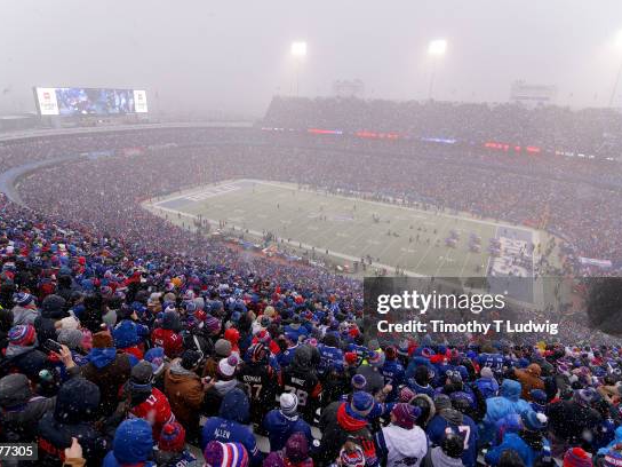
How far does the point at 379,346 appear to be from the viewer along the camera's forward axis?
8546 millimetres

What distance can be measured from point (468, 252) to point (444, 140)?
39107 mm

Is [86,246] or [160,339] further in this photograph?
[86,246]

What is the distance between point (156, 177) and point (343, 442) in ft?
190

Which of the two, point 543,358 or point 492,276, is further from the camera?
point 492,276

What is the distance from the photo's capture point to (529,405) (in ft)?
20.0

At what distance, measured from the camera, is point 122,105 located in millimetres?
69327

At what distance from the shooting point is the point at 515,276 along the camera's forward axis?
3425 centimetres

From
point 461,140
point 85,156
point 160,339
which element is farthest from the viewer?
point 461,140

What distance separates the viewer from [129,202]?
46.9 metres

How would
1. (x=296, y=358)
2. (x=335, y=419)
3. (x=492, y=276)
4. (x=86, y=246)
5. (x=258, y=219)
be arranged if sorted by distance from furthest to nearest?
(x=258, y=219) > (x=492, y=276) > (x=86, y=246) > (x=296, y=358) > (x=335, y=419)

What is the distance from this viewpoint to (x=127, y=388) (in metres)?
5.04

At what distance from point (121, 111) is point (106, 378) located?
7451 centimetres

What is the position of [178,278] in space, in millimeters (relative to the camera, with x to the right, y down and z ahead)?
(-4308, 1475, 13206)

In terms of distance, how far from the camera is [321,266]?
3416cm

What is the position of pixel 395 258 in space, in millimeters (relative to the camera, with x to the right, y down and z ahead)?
(7508, 2208, 36766)

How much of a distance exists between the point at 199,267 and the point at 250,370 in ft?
48.7

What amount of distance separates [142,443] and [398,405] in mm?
2716

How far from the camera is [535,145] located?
2563 inches

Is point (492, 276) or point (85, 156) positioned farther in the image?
point (85, 156)

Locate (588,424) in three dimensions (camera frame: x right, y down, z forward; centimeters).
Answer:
(382, 263, 574)

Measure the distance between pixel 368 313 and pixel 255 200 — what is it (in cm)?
3855

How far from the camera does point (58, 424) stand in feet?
11.8
